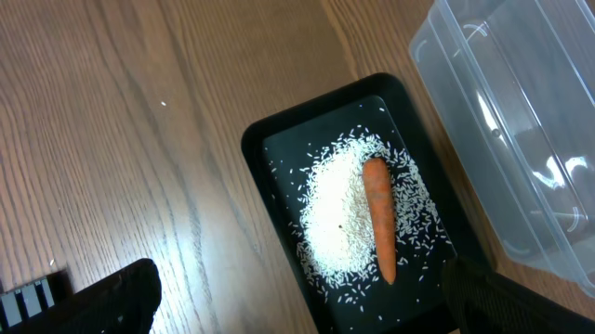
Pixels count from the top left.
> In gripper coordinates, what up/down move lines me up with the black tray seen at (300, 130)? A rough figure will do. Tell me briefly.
You'd move 4 centimeters down.
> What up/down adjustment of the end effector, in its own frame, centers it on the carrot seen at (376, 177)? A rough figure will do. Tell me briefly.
Move 8 centimeters down.
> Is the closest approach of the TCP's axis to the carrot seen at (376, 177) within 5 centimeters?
no
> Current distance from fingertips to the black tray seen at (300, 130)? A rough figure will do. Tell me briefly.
Looks like 27 centimeters.
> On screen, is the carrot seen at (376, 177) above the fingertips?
Yes.
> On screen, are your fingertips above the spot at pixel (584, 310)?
Yes.
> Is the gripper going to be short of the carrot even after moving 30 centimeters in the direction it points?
no
